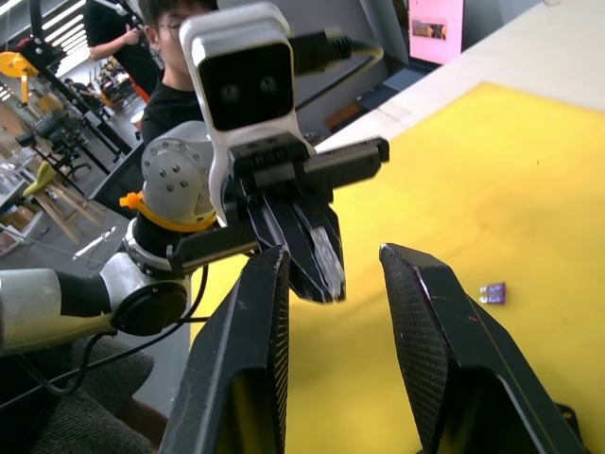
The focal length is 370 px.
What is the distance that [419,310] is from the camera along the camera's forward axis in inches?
2.87

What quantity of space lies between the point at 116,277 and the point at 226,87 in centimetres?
22.3

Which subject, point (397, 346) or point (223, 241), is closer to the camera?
point (397, 346)

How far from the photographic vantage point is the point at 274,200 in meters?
0.16

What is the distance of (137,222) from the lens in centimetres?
29.0

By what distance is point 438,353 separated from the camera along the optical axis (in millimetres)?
63

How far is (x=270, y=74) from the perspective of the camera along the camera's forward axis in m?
0.16

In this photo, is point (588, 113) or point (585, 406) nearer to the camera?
point (585, 406)

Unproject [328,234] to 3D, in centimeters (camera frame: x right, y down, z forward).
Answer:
(1.0, 0.4, 14.2)

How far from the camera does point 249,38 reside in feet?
0.48

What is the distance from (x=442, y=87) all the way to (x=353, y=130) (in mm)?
162

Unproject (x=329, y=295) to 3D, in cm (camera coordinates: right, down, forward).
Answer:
(0.8, 2.2, 11.1)

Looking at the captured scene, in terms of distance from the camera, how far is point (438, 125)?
0.51m

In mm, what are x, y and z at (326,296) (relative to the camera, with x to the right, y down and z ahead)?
(8, 22, 110)

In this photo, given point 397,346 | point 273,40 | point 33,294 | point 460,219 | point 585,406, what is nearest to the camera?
point 397,346

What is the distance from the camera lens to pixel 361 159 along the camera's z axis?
18.4 cm

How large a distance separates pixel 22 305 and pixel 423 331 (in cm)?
30.7

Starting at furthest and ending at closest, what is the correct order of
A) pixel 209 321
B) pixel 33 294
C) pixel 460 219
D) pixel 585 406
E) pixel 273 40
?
pixel 460 219 > pixel 33 294 > pixel 585 406 > pixel 273 40 > pixel 209 321

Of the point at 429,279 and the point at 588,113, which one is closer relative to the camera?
the point at 429,279

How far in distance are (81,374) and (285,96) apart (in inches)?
11.94

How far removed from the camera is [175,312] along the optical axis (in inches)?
12.78

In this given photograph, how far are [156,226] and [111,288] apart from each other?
0.08m

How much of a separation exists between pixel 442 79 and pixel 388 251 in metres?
0.62
